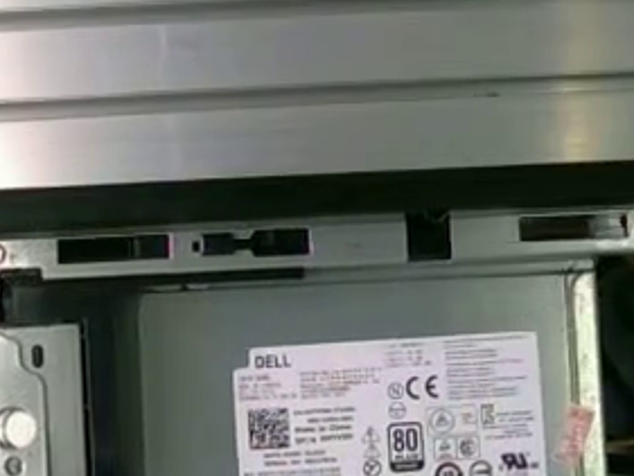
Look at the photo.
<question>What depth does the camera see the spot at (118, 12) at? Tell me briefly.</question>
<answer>Estimated at 394mm.</answer>
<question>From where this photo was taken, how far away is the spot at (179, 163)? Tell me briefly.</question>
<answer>Looks like 387mm.</answer>
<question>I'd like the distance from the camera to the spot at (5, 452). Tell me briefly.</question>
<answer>Somewhere near 201mm.</answer>
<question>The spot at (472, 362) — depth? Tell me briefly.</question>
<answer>Approximately 225mm.</answer>
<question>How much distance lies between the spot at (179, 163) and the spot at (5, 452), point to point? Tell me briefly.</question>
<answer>204mm</answer>
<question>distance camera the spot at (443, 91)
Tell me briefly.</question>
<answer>It's 400mm away.</answer>
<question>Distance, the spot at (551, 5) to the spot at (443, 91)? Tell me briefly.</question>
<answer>Roughly 62mm in a straight line.</answer>
